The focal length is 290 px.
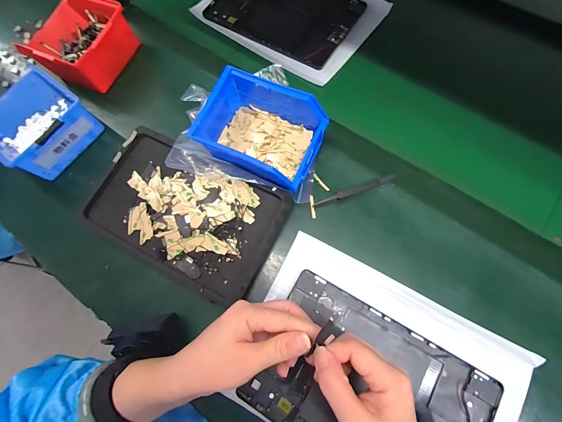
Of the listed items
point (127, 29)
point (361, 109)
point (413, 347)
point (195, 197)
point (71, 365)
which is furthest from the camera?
point (127, 29)

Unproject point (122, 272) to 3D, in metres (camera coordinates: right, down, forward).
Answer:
(-0.209, 0.081, 0.376)

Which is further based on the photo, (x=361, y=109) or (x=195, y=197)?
(x=361, y=109)

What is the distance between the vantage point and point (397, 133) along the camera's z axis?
0.412 metres

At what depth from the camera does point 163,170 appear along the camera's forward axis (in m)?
0.404

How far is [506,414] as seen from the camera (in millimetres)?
291

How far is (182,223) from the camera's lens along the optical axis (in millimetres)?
362

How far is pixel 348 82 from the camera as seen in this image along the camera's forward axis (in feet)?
1.445

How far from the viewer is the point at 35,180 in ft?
1.558

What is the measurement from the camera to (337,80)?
0.441 metres

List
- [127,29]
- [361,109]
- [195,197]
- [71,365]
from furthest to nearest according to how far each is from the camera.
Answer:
1. [127,29]
2. [361,109]
3. [195,197]
4. [71,365]

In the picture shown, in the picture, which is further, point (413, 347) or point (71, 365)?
point (413, 347)

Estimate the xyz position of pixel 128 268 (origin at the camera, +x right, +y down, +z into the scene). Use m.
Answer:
(-0.200, 0.075, 0.375)

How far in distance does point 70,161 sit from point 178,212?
235 mm

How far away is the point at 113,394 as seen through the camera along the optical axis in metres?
0.239

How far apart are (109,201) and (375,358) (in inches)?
15.05

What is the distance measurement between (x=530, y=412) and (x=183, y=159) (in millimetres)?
484

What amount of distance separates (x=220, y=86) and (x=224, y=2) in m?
0.295

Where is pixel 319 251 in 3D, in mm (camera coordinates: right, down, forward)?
(48, 51, 357)

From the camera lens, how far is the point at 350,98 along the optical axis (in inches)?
17.04

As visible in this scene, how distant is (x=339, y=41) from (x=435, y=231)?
1.112ft

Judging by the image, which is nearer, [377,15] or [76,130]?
[76,130]

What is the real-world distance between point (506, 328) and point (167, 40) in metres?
0.638
